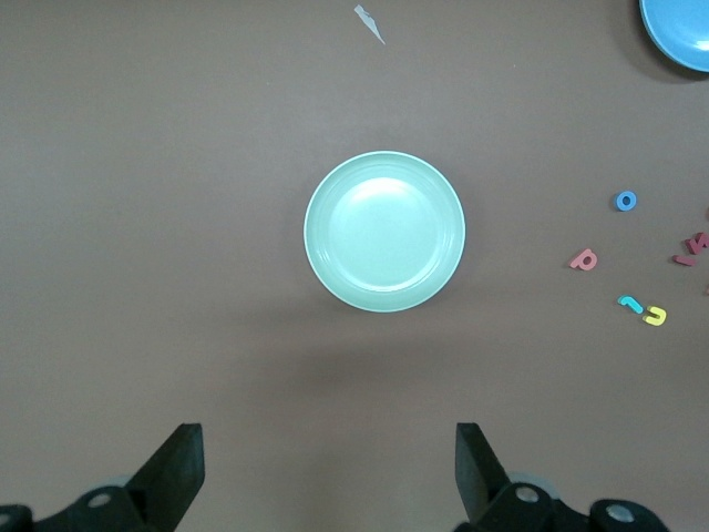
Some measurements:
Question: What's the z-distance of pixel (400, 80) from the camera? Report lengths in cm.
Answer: 52.3 cm or so.

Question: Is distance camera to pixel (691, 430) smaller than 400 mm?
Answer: Nope.

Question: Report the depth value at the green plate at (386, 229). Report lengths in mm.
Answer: About 544 mm from the camera.

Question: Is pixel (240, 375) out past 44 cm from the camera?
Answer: Yep.

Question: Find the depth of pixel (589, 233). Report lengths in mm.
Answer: That's 554 mm.

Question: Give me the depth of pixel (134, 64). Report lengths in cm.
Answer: Looks like 51.8 cm.

